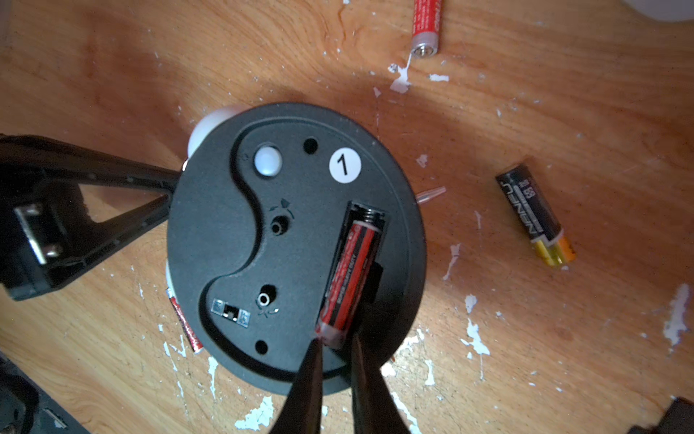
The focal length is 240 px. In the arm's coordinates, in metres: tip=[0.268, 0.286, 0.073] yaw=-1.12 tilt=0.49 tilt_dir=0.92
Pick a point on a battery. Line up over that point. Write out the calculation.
Battery: at (351, 270)
Going straight down, the gripper lands at: (342, 346)
Gap right in the image ≈ 0.003 m
Gap up in the image ≈ 0.030 m
Image right, in the arm's axes = (cos(yaw), sin(yaw)) = (cos(-1.12), sin(-1.12)) = (0.436, -0.900)
Image up, in the arm's axes = (-sin(yaw), cos(yaw)) = (0.900, 0.436)
Move = gap right × image right + gap up × image up = 0.003 × (0.436, -0.900) + 0.030 × (0.900, 0.436) = (0.028, 0.010) m
Target = tip + move = (0.268, 0.286) + (0.028, 0.010) = (0.296, 0.296) m
Distance to move = √(0.028² + 0.010²) = 0.030 m
Lined up to begin with (within 0.02 m)? 0.030 ≥ 0.02, so no
